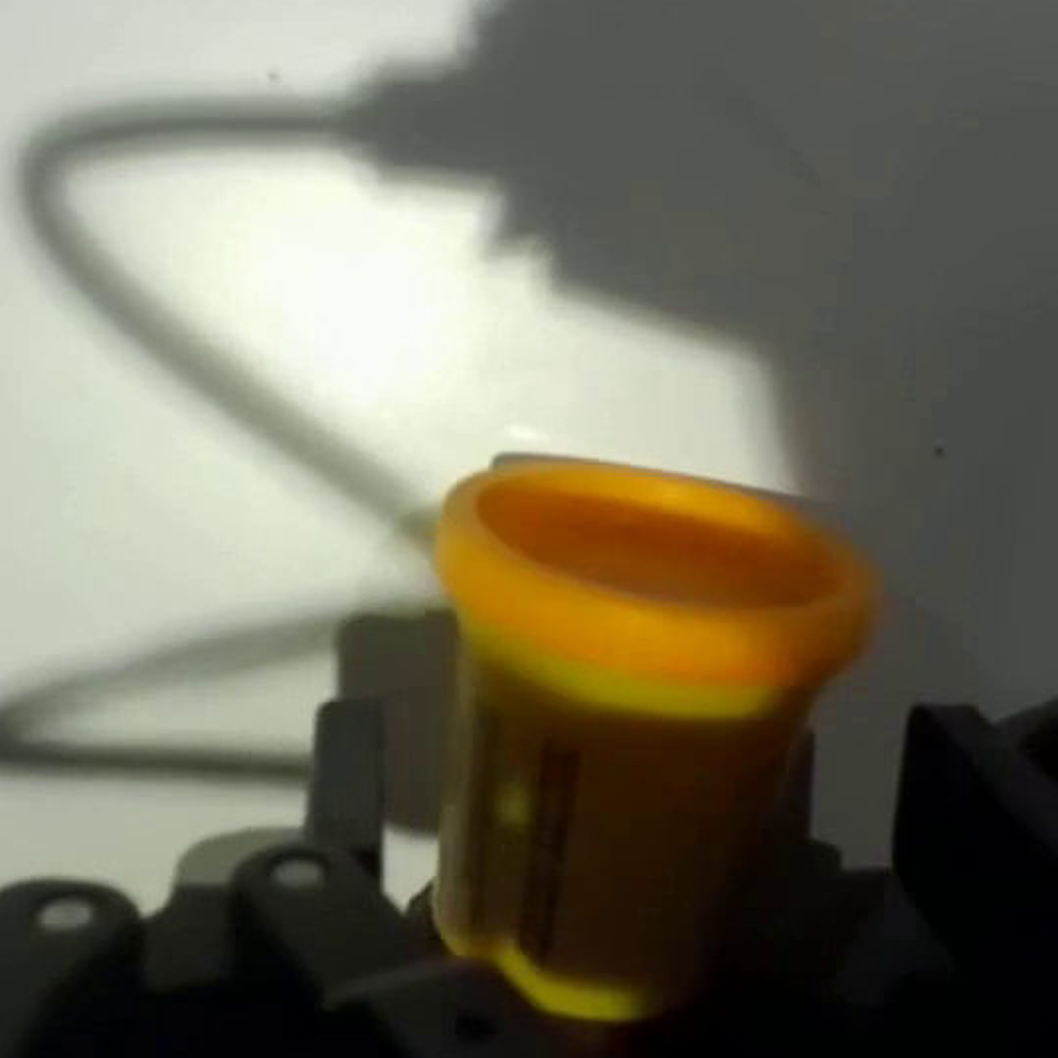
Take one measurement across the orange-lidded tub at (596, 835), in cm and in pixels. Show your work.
True size ≈ 3.9 cm
Opposite edges: (455, 653), (774, 811)
Size in pixels = √((774 - 455)² + (811 - 653)²) = 356 px
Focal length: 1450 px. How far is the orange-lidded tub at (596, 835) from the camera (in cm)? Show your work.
Distance from the camera = focal length · true size / size in pixels = 1450 · 3.9 / 356 = 15.9 cm
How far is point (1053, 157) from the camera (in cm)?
17.8
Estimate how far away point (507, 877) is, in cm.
16.3
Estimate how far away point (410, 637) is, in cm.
20.4
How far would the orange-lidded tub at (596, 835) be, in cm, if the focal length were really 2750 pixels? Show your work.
Distance from the camera = focal length · true size / size in pixels = 2750 · 3.9 / 356 = 30.1 cm
